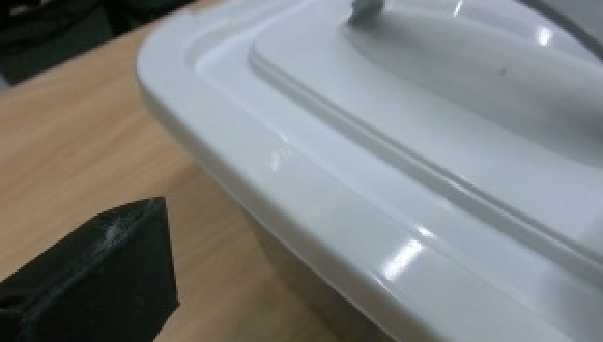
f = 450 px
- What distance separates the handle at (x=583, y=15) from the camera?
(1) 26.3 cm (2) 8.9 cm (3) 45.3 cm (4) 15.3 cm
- 2
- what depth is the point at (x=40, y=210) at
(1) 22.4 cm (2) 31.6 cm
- 2
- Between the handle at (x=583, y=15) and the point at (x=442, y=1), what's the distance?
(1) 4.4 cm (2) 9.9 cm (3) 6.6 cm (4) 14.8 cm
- 2
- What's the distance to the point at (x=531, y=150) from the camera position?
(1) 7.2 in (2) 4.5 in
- 2
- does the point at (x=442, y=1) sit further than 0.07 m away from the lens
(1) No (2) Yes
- 2
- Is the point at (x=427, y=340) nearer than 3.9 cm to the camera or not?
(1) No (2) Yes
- 1
